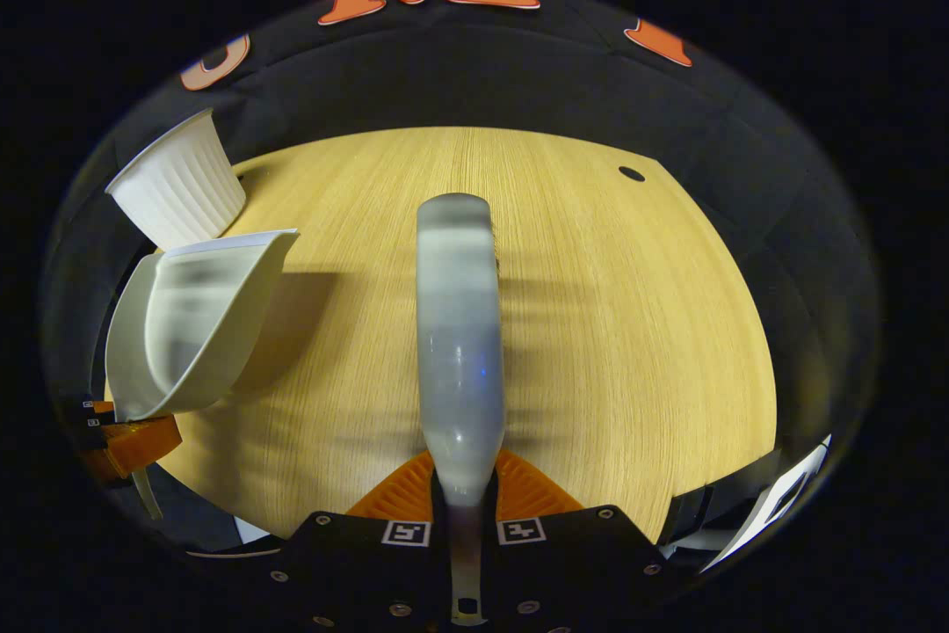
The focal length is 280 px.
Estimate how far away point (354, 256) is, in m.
0.225
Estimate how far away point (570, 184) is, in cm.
28.2
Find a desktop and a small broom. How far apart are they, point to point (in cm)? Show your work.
Desktop: pixel (612, 333), depth ≈ 18.9 cm
Small broom: pixel (458, 333), depth ≈ 10.7 cm
Offset in the image plane ≈ 11.8 cm
Depth offset = 18.9 − 10.7 = 8.2 cm
Distance = √(offset in the image plane² + depth offset²) = √(11.8² + 8.2²) = 14.4 cm
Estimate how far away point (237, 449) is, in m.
0.145
